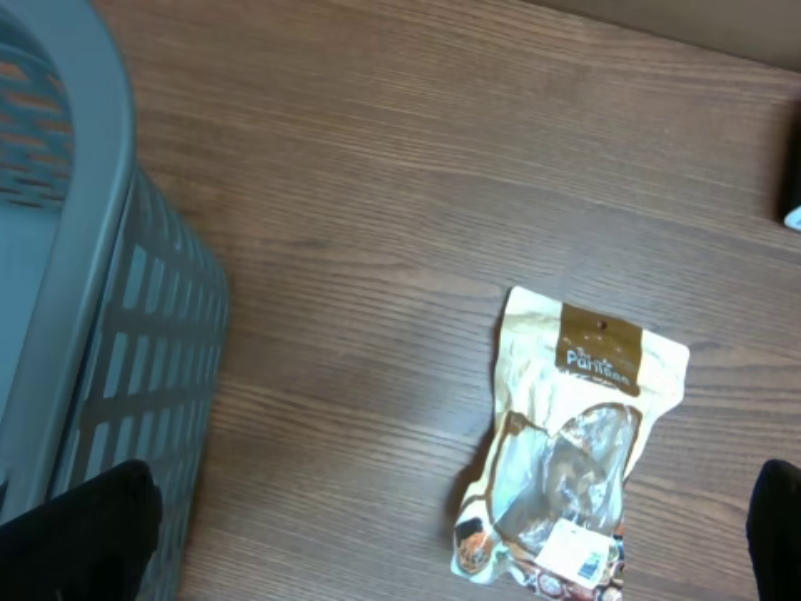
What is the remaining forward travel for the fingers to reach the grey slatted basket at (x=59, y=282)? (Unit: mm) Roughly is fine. 69
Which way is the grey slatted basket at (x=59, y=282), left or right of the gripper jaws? left
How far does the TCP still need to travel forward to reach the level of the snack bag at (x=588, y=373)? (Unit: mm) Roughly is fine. 274
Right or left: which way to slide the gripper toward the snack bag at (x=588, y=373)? right
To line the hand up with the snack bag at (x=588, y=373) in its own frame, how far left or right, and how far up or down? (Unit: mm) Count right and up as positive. (122, -157)
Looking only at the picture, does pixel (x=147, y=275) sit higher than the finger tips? yes
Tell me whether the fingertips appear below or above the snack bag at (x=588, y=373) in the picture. below
